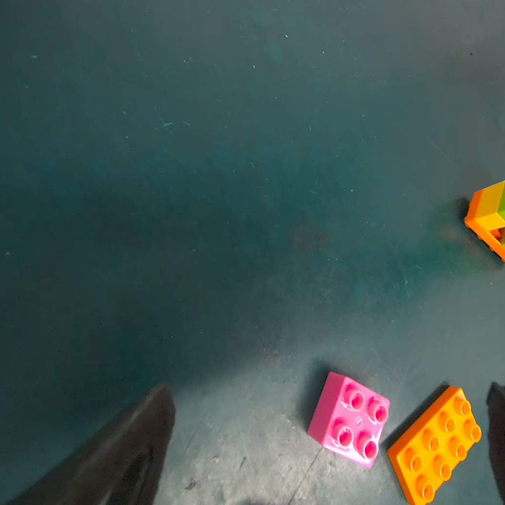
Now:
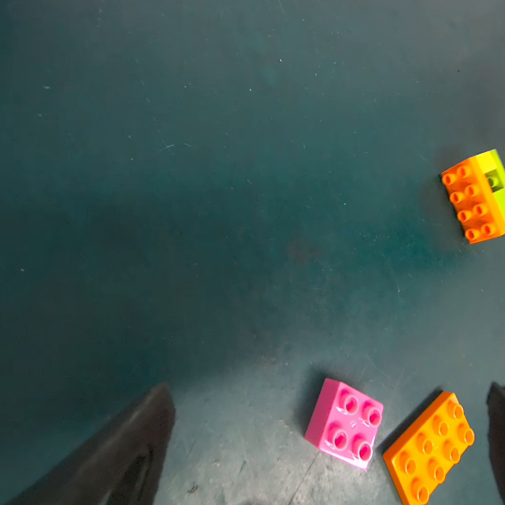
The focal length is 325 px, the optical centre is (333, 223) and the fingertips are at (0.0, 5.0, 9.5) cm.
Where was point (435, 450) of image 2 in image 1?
[441, 447]
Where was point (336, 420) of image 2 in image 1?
[341, 416]
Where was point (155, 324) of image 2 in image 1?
[151, 313]
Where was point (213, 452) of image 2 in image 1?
[211, 447]
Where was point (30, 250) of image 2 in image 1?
[17, 232]
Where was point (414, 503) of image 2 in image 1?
[419, 501]
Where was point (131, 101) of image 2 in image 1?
[127, 75]
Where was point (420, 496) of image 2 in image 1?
[425, 493]
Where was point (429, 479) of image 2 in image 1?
[434, 476]
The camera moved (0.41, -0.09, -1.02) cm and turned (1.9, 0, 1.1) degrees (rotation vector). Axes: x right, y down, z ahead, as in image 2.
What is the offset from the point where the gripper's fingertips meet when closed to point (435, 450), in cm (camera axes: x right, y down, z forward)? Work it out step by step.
In image 1: (441, 447)
Lens distortion: small
Corrected for the turn = (441, 447) rotated by (-1.9, 0, -1.1) degrees = (448, 461)
Shift in x = 448 - 435 = 13 px
Pixels from centre = 448 - 333 = 115 px
Depth = (focal length * move right - pixels from centre * move ahead) / shift = (325 * 0.41 - 115 * (-1.02)) / 13 = (133.25 - (-117.3)) / 13 = 250.55 / 13 = 19.3 cm
Right of the camera: about 6.1 cm
Down from the camera: about 12.7 cm
Offset = (right, down, depth) - fingertips = (6.1, 12.7, 19.3) - (0.0, 5.0, 9.5) = (6.1, 7.7, 9.8) cm
Would closing now pinch that exact spot? no
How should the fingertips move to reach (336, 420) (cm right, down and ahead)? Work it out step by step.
In image 1: (341, 416)
Lens distortion: small
Corrected for the turn = (341, 416) rotated by (-1.9, 0, -1.1) degrees = (345, 431)
Shift in y = 431 - 420 = 11 px
Pixels from centre = 431 - 223 = 208 px
Depth = (focal length * move down - pixels from centre * move ahead) / shift = (325 * (-0.09) - 208 * (-1.02)) / 11 = (-29.25 - (-212.16)) / 11 = 182.91 / 11 = 16.6 cm
Right of the camera: about 0.2 cm
Down from the camera: about 9.4 cm
Offset = (right, down, depth) - fingertips = (0.2, 9.4, 16.6) - (0.0, 5.0, 9.5) = (0.2, 4.4, 7.1) cm
Would closing now pinch that exact spot? no
